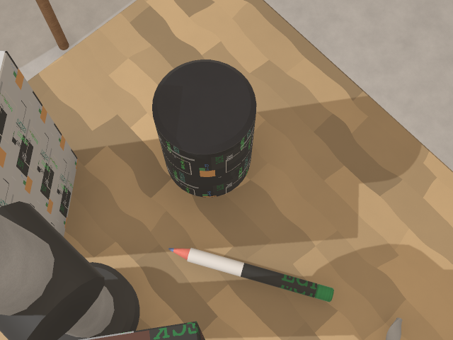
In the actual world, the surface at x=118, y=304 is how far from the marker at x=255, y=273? around 0.110 m
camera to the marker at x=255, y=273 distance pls around 0.480 m
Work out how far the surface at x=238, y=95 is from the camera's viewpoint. around 0.424 m
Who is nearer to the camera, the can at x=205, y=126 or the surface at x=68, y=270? the surface at x=68, y=270
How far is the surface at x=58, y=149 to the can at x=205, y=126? around 0.127 m
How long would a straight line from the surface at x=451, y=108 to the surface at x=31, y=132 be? around 1.387 m
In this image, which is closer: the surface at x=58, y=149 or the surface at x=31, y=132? the surface at x=31, y=132
